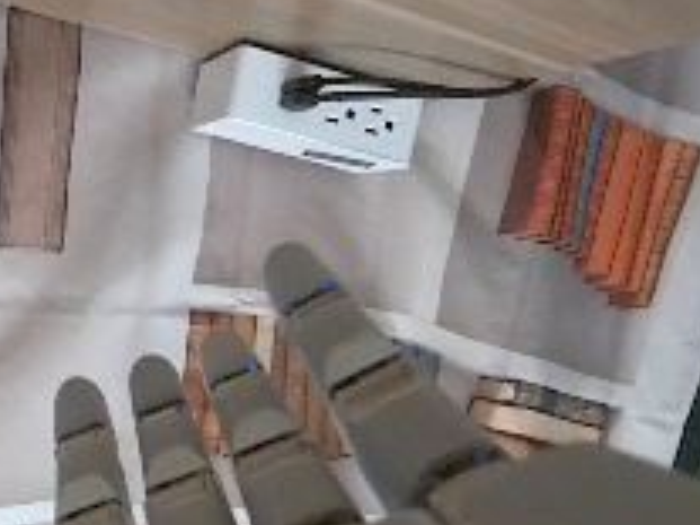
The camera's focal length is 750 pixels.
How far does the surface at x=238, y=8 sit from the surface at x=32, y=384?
26.5 cm
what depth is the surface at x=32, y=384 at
50.2 cm
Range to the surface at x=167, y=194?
55.6 cm
